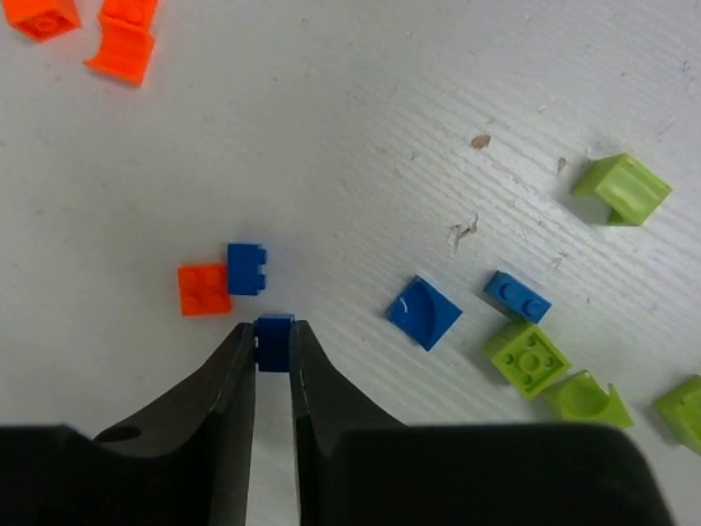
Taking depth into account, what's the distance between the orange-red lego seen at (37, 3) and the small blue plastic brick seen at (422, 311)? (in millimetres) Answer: about 145 millimeters
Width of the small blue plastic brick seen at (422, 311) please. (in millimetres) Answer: about 17 millimeters
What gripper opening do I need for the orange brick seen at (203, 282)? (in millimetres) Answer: about 15 millimeters
